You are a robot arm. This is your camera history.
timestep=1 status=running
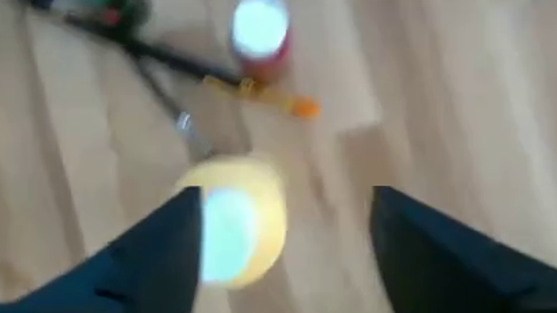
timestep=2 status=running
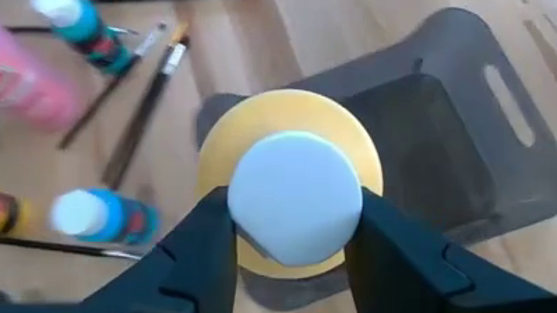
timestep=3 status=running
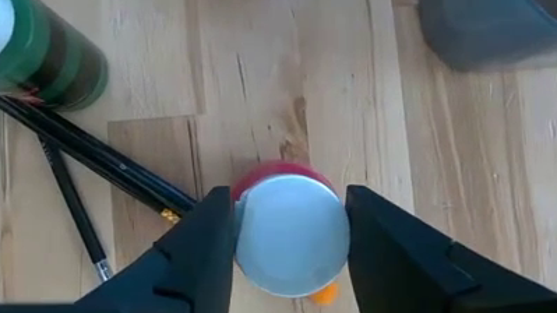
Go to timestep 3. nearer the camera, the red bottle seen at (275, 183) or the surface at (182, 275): The surface at (182, 275).
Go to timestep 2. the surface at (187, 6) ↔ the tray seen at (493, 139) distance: 275 millimeters.
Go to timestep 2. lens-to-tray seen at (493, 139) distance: 325 millimeters.
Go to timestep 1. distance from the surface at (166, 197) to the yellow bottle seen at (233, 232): 177 millimeters.
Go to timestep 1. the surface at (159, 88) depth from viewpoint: 310 millimeters.
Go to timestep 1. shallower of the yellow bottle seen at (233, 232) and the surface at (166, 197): The yellow bottle seen at (233, 232).
